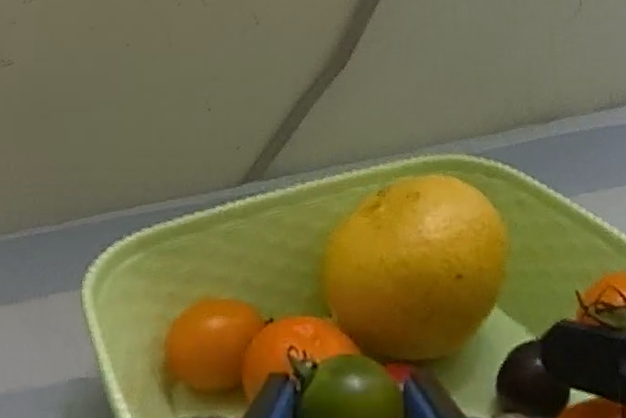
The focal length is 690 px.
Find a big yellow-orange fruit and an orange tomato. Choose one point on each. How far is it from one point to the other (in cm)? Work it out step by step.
Big yellow-orange fruit: at (416, 260), depth ~ 21.2 cm
Orange tomato: at (207, 339), depth ~ 21.6 cm
Offset across the image ~ 7.2 cm
Depth offset = 21.6 - 21.2 = 0.4 cm
Total distance = sqrt(offset across the image**2 + depth offset**2) = sqrt(7.2**2 + 0.4**2) = 7.2 cm
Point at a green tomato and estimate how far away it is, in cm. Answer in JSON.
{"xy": [350, 413], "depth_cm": 14.8}
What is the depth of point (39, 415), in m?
0.220
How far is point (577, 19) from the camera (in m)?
0.420
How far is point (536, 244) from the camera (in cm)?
25.8
